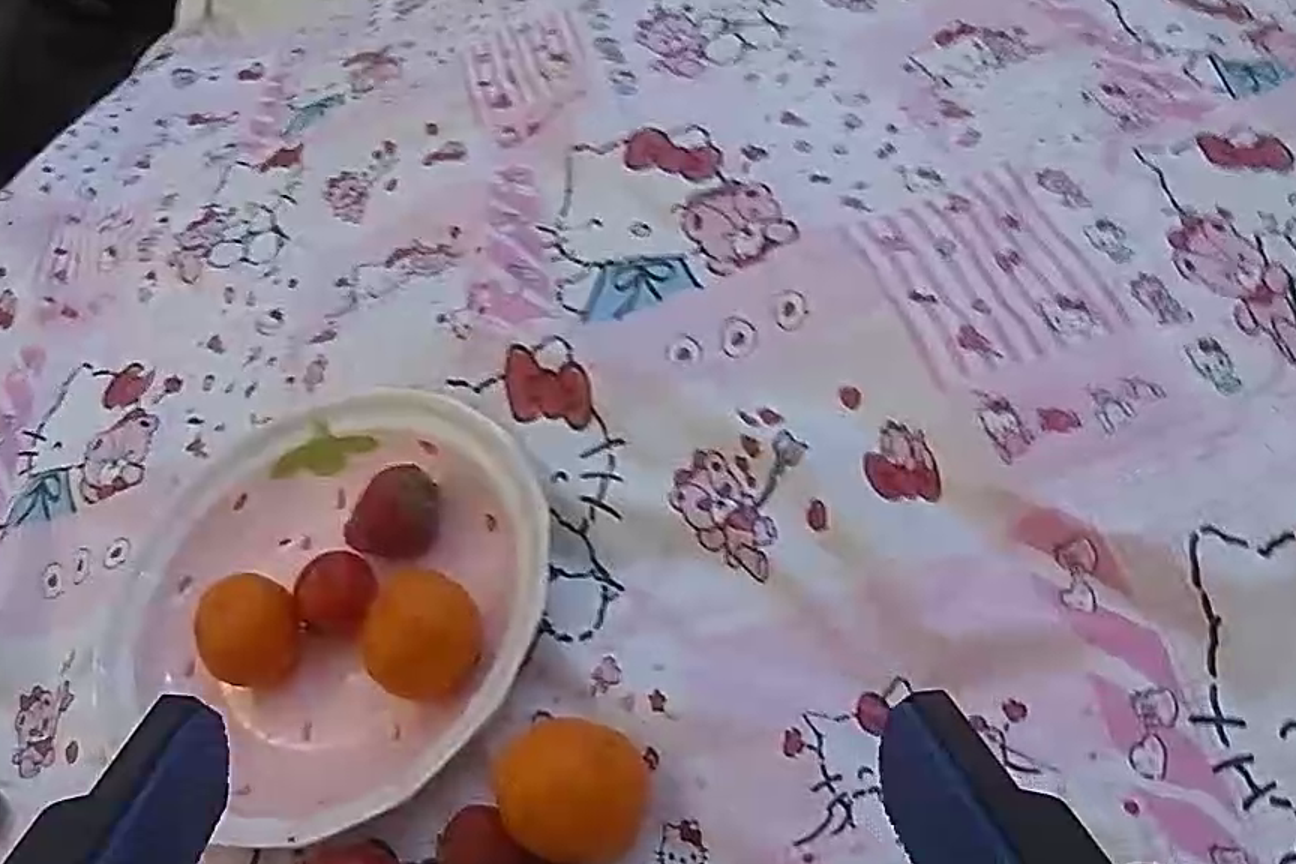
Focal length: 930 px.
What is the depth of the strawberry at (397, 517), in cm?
36.3
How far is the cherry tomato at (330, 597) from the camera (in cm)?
34.4
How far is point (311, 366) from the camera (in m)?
0.425
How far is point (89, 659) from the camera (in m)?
0.368
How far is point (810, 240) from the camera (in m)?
0.357
